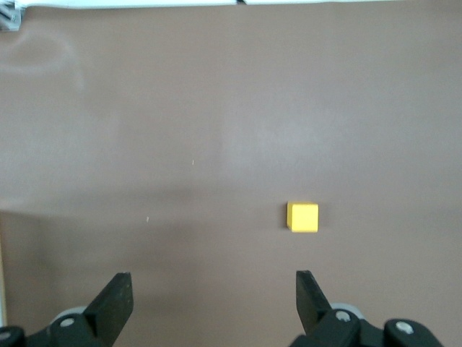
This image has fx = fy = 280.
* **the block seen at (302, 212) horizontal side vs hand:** right
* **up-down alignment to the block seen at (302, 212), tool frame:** down: 56 millimetres
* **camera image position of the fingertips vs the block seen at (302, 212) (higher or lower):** lower
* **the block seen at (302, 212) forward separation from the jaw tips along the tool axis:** 365 millimetres
